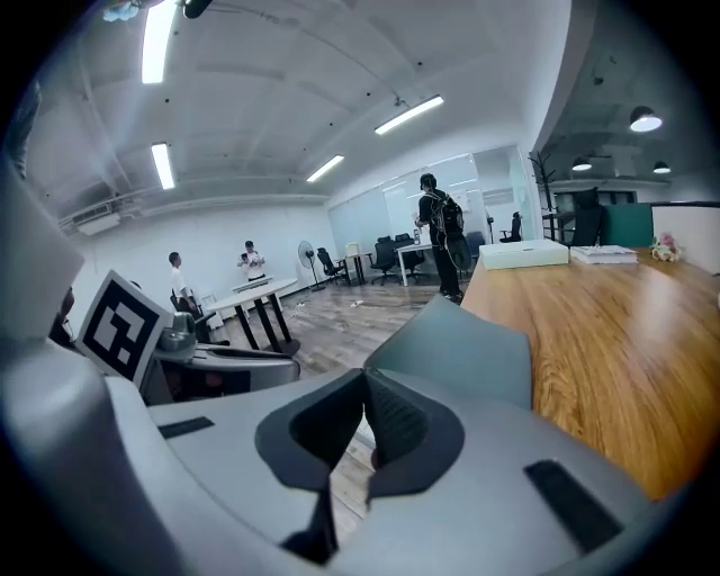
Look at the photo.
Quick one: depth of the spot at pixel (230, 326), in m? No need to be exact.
2.91 m.
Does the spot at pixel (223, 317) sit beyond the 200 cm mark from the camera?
Yes.
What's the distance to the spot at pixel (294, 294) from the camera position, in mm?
4424 mm.
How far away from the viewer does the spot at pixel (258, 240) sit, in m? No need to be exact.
3.76 m.
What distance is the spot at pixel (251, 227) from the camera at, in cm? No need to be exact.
363 cm.
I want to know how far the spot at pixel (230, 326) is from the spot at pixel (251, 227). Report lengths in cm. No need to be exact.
238 cm.
